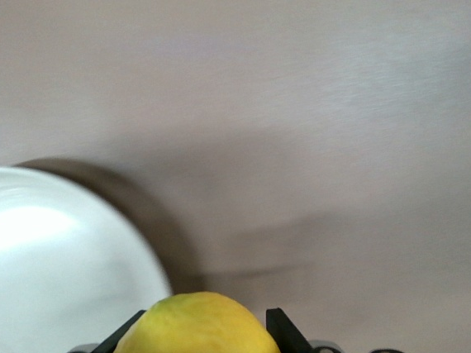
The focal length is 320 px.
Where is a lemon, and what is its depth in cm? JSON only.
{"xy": [198, 345], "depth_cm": 9.9}
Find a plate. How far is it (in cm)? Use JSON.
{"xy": [60, 269], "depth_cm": 22.2}
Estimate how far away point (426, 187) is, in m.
0.198
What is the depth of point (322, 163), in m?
0.200
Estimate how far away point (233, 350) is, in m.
0.101
